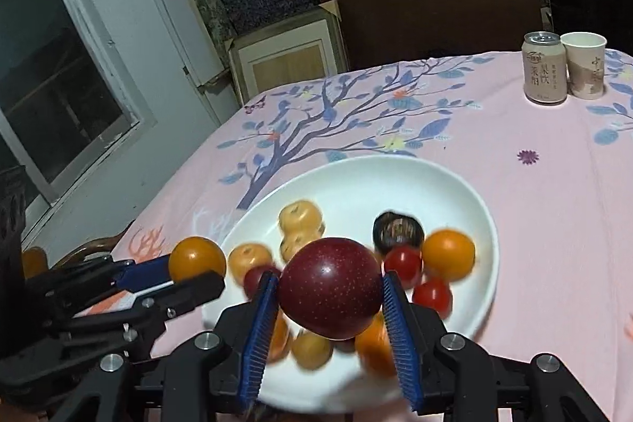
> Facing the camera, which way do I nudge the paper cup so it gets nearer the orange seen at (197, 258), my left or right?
right
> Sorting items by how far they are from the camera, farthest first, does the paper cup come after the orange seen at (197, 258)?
no
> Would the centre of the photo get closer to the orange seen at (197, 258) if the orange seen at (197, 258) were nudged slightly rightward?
yes
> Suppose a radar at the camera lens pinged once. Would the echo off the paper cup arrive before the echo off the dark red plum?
no
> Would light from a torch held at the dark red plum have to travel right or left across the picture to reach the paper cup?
right
